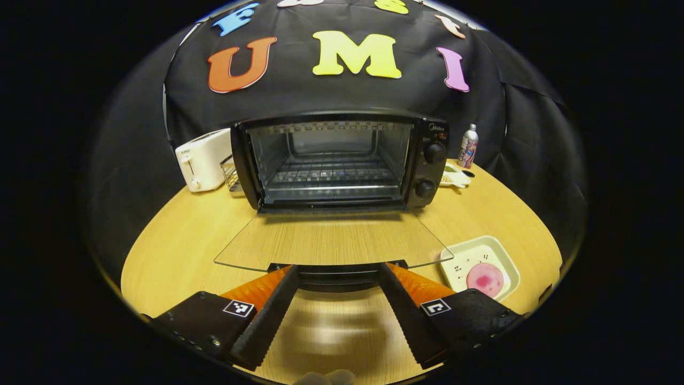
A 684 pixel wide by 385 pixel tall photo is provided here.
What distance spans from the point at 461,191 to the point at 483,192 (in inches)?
3.38

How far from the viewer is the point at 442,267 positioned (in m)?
0.181

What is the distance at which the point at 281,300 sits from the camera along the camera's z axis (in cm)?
9.3

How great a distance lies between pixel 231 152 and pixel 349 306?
0.530 metres

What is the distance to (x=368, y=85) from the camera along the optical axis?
0.457 meters

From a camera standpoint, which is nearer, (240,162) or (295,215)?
(240,162)

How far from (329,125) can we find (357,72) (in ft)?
1.454

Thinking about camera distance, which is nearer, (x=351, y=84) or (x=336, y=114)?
(x=336, y=114)

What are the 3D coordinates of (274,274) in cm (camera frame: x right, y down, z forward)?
(-5.4, 7.2, 11.9)

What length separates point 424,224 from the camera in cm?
25.6

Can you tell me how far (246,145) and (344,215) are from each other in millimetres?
200

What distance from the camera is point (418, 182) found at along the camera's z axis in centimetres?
24.1

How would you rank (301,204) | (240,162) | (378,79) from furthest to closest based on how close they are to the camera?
(378,79)
(301,204)
(240,162)

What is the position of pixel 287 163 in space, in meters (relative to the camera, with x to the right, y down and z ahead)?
(-0.122, -0.086, 0.373)

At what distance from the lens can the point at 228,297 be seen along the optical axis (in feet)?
0.240

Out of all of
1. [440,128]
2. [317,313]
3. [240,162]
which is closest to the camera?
[317,313]

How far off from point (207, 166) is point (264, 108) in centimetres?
29.9

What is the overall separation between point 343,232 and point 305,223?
0.065 meters

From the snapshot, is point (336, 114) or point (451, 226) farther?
point (451, 226)

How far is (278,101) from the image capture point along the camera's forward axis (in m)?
0.460

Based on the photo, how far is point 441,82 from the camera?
0.440 metres

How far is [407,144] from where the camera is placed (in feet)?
0.717

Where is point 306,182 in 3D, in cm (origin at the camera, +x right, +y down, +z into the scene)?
(-6.1, -3.0, 30.2)
